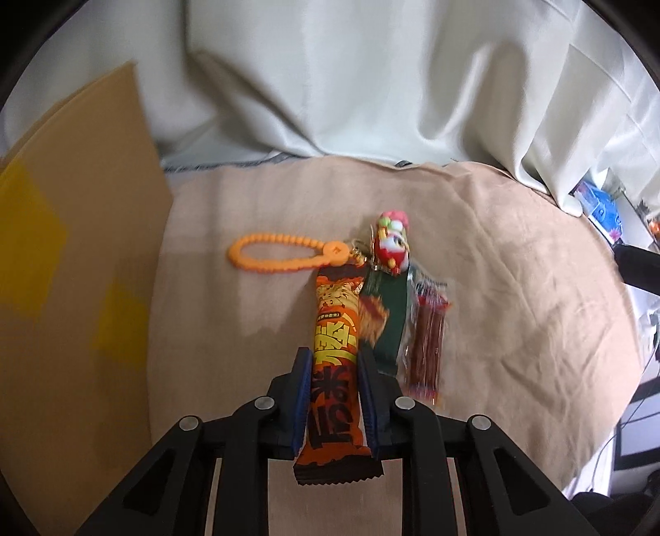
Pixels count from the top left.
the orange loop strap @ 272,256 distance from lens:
20.0 cm
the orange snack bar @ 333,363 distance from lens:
11.2 cm
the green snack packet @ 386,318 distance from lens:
17.6 cm
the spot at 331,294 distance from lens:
14.5 cm
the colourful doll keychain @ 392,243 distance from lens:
18.9 cm
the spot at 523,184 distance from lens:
29.8 cm
